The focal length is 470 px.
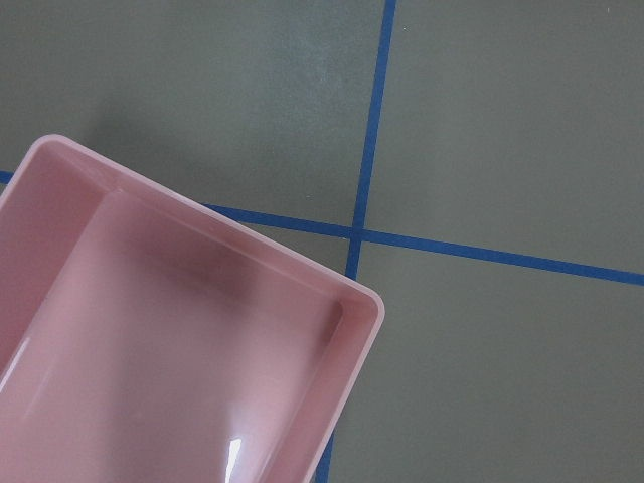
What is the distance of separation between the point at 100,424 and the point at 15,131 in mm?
251

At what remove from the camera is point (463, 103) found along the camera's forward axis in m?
0.425

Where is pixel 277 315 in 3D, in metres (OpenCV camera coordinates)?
(-0.038, 0.062, 0.384)

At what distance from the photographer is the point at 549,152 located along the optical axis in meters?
0.426

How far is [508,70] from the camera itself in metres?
0.432

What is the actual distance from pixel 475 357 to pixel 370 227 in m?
0.142

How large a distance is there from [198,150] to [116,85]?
0.299ft

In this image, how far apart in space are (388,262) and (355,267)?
0.096ft

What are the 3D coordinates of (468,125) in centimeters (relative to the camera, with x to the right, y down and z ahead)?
(13.2, -10.4, 42.3)

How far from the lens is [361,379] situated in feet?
1.272

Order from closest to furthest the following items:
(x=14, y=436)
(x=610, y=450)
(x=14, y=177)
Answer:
1. (x=14, y=177)
2. (x=14, y=436)
3. (x=610, y=450)

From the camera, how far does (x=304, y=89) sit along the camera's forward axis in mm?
414

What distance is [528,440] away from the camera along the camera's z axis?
0.392 m

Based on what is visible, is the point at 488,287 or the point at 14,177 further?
the point at 488,287

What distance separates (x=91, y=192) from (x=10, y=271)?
8.2cm

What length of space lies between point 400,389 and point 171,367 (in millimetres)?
188

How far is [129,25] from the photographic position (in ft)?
1.337

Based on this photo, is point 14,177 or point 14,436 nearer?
point 14,177

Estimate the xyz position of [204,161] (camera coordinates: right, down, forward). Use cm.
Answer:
(-10.1, -6.7, 39.8)

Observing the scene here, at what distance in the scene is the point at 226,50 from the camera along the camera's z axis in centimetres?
41.2

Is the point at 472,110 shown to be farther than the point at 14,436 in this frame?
Yes

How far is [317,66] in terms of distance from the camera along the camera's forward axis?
417 mm

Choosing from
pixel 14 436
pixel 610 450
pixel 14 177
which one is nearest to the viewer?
pixel 14 177
